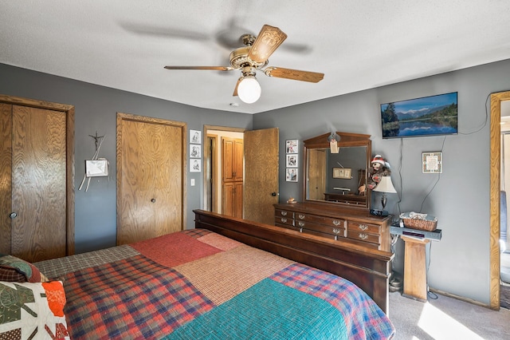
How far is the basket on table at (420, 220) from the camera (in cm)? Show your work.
Endpoints: (399, 217), (437, 223)
Real size ≈ 39.7 cm
Size in pixels = √((437 - 399)² + (223 - 217)²) = 38 px
Focal length ≈ 240 px
Depth = focal length × real size / size in pixels = 240 × 39.7 / 38 = 250.7 cm
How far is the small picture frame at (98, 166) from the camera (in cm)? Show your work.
Endpoints: (85, 168), (108, 168)
Real size ≈ 27.9 cm
Size in pixels = 108 - 85 = 23 px
Depth = focal length × real size / size in pixels = 240 × 27.9 / 23 = 291.1 cm
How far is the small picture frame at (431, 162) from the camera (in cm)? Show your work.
Endpoints: (432, 151), (432, 173)
Real size ≈ 23.9 cm
Size in pixels = 173 - 151 = 22 px
Depth = focal length × real size / size in pixels = 240 × 23.9 / 22 = 260.7 cm
